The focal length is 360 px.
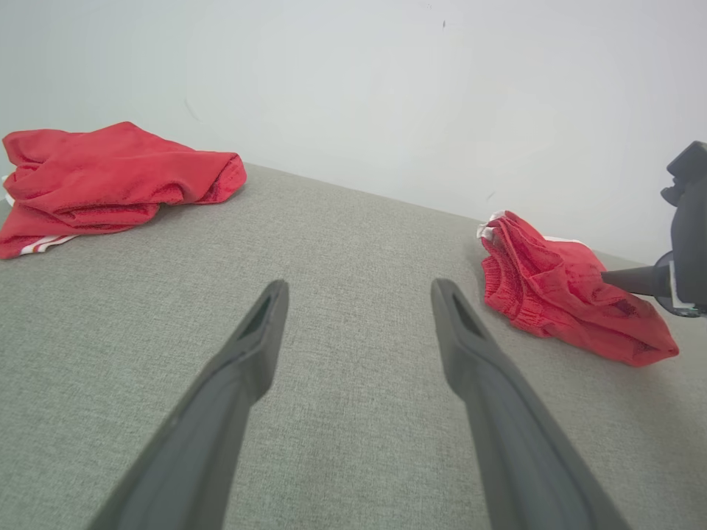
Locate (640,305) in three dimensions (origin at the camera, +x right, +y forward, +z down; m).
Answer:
(0.242, 0.288, 0.034)

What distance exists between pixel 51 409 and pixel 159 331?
0.235 ft

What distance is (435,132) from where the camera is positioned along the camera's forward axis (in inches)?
25.57

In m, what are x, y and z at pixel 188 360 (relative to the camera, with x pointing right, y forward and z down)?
(-0.107, 0.227, 0.062)

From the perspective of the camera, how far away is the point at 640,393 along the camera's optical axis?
28.6cm

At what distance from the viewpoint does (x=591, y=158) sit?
65.4 cm

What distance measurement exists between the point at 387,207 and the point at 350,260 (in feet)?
0.546

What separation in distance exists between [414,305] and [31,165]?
1.156 feet

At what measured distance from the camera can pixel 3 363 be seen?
0.201 metres

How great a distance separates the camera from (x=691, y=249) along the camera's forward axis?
8.40 inches

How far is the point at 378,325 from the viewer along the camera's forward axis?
0.283 m

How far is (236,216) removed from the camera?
14.53 inches

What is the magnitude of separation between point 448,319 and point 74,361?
235mm

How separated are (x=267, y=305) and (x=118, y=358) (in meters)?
0.182

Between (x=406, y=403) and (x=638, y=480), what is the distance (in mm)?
170

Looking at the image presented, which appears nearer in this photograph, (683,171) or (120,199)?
(683,171)

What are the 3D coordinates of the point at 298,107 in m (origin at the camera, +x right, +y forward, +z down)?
(-0.097, 0.640, -0.281)

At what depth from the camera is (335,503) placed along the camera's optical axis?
186 mm

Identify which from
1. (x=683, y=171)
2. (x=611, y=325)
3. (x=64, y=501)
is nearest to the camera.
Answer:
(x=64, y=501)

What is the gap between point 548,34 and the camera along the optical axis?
22.29 inches

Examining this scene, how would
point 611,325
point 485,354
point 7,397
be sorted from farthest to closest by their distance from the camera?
point 611,325
point 7,397
point 485,354

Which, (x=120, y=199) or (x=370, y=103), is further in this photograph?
(x=370, y=103)

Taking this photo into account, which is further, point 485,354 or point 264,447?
point 264,447
